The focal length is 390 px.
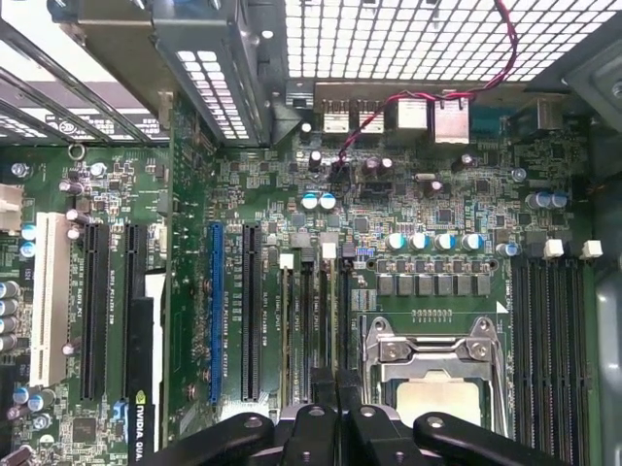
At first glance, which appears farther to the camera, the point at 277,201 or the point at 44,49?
the point at 277,201

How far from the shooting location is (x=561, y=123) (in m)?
0.189

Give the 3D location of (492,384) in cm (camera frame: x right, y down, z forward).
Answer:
(9.7, 7.7, 20.2)

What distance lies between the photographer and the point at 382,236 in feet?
0.681

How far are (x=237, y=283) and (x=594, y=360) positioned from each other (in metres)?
0.196

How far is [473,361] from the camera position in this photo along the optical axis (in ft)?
0.657

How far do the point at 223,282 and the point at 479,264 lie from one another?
13.7cm

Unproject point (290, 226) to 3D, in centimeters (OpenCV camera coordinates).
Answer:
(-1.0, -0.6, 20.7)

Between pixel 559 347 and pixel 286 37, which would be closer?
pixel 286 37

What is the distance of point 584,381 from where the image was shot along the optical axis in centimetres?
20.1

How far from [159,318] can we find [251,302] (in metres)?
0.070

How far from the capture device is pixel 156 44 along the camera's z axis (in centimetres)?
10.8

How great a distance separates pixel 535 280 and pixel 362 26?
15.7 centimetres

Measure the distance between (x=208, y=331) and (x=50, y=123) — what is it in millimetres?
123

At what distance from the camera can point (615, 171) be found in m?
0.194

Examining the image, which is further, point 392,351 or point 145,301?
point 392,351

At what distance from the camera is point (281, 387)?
190 millimetres

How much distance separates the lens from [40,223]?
0.620ft

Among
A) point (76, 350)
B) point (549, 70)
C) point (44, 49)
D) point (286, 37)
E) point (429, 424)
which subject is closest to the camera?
point (429, 424)

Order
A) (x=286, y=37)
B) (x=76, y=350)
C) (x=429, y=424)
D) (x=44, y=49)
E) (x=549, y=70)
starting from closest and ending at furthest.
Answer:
(x=429, y=424) < (x=44, y=49) < (x=286, y=37) < (x=549, y=70) < (x=76, y=350)

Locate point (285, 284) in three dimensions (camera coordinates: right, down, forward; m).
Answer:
(-0.011, 0.022, 0.181)

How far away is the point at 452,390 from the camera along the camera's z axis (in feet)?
0.643
